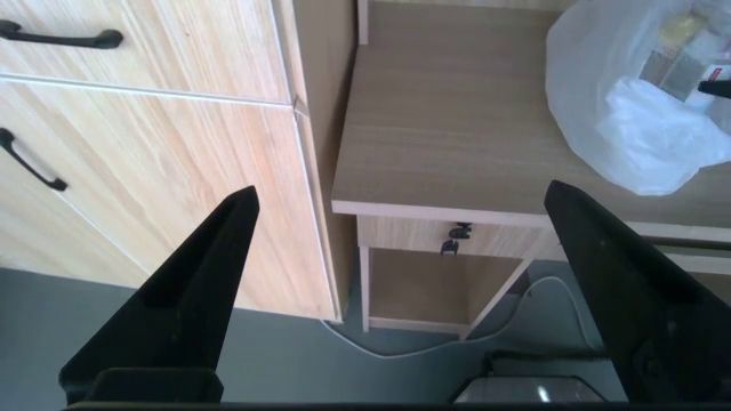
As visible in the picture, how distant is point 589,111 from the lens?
447 millimetres

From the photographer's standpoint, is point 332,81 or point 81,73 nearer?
point 81,73

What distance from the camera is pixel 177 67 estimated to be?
391mm

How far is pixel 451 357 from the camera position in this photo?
1.068 m

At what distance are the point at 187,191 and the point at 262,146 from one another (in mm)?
189

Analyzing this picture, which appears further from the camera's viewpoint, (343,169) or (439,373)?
(439,373)

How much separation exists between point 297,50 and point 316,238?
349 mm

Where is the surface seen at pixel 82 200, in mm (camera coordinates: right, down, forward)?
(-488, -27, 665)

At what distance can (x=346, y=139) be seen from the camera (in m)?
0.536

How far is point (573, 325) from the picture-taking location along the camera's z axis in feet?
3.659

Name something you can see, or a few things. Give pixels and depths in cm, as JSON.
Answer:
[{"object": "bag", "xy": [640, 103], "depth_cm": 39.3}]

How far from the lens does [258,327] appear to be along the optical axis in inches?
44.15

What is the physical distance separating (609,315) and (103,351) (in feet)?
0.382

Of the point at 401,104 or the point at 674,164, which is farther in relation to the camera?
the point at 401,104

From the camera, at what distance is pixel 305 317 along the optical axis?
113.5 centimetres

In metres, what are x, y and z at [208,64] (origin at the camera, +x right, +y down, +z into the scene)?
(-0.155, -0.152, 0.383)

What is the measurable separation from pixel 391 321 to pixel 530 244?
0.558 meters

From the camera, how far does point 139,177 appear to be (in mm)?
574
